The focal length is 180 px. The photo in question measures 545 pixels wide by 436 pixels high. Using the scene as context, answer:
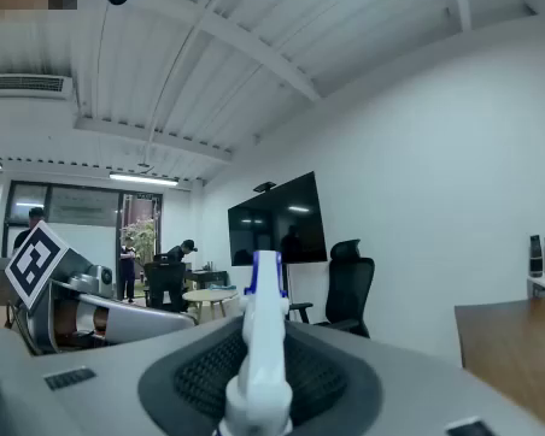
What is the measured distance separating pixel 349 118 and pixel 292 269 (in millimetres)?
1631

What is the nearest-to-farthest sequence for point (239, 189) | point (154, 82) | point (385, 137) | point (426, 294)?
1. point (426, 294)
2. point (385, 137)
3. point (154, 82)
4. point (239, 189)

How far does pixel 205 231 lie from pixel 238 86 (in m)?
2.794

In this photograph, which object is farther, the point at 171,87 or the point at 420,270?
the point at 171,87

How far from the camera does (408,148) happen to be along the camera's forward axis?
1207 mm

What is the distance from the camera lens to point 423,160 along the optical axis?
3.672 ft

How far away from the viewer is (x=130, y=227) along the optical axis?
3.310 m

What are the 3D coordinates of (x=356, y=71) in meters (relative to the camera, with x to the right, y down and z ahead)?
(0.880, -1.524, 1.541)

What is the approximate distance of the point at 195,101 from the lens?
6.682ft

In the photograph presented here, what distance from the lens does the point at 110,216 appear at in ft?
10.268

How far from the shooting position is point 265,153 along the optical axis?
246.8 cm

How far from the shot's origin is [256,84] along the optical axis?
1872 mm

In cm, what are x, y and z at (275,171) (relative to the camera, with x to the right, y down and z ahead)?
(4.1, -59.4, 229.6)

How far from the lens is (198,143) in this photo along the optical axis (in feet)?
9.564

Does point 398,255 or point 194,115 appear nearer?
point 398,255

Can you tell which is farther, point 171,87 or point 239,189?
point 239,189

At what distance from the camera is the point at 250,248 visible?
6.188 ft

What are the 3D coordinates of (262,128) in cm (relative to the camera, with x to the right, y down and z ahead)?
(-14.5, -138.0, 265.2)

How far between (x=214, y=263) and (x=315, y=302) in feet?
7.425

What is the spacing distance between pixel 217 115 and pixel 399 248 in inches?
103.65

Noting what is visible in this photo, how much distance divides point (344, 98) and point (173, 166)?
337.4 centimetres

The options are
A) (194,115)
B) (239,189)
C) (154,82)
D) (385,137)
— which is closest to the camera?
(385,137)

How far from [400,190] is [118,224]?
15.387 feet
